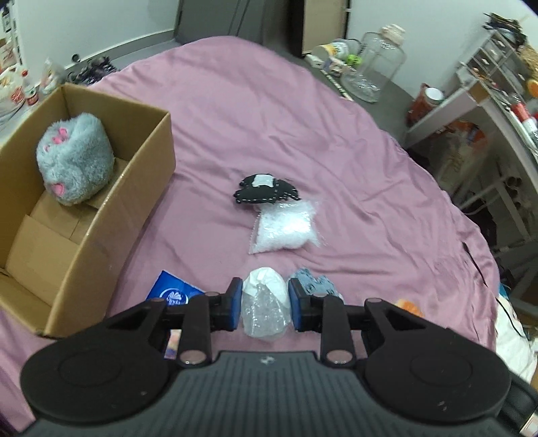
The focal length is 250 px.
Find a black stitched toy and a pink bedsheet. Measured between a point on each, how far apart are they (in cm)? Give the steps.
Black stitched toy: pixel (265, 189), depth ≈ 26.6 cm
Pink bedsheet: pixel (234, 117), depth ≈ 34.1 cm
Gap in the image plane ≈ 12.7 cm
Depth gap = 34.1 - 26.6 = 7.5 cm
Straight-line distance = √(gap in the image plane² + depth gap²) = √(12.7² + 7.5²) = 14.7 cm
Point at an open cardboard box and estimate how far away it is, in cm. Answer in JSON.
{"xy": [111, 215], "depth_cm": 15.5}
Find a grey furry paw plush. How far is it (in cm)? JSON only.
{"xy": [75, 157], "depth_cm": 17.5}
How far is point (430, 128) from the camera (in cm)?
50.3
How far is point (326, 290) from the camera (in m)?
0.239
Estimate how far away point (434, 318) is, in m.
0.286
